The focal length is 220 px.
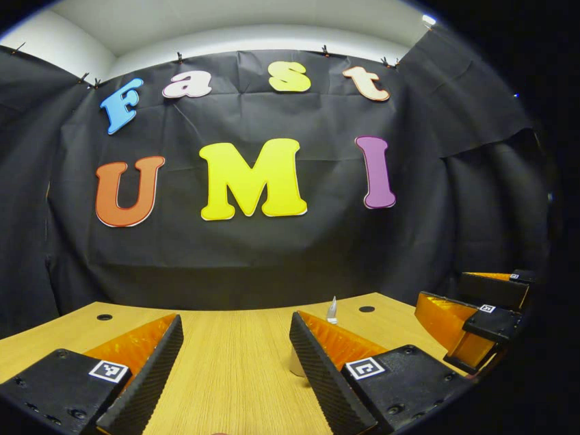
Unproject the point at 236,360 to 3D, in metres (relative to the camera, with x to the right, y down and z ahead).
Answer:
(-0.072, 0.273, 0.286)

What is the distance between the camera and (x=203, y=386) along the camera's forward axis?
20.2cm

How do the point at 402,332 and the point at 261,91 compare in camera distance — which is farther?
the point at 261,91

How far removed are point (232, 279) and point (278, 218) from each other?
0.664ft

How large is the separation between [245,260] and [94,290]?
0.473 meters

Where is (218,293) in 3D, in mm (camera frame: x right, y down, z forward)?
(-170, 214, 491)

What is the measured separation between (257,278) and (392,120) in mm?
683

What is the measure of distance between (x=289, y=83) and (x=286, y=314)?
0.742m

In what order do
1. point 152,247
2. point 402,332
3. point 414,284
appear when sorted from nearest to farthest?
point 402,332 < point 152,247 < point 414,284

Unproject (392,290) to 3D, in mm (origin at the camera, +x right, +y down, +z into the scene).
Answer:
(332, 241, 592)

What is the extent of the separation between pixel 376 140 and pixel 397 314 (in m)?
0.536

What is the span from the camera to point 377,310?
0.486 m

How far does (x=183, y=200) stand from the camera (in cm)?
49.0

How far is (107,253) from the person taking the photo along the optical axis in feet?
1.375

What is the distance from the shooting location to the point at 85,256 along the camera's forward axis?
40.5 cm

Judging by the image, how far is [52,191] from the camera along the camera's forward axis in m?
0.361

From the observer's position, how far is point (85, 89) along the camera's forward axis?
0.415 meters

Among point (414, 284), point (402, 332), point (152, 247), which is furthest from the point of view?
point (414, 284)

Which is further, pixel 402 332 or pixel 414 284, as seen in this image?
pixel 414 284

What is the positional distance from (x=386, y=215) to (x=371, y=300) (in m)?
0.273

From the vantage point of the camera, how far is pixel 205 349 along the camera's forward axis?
31.0cm

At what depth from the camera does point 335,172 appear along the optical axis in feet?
1.833

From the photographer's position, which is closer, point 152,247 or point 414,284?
point 152,247
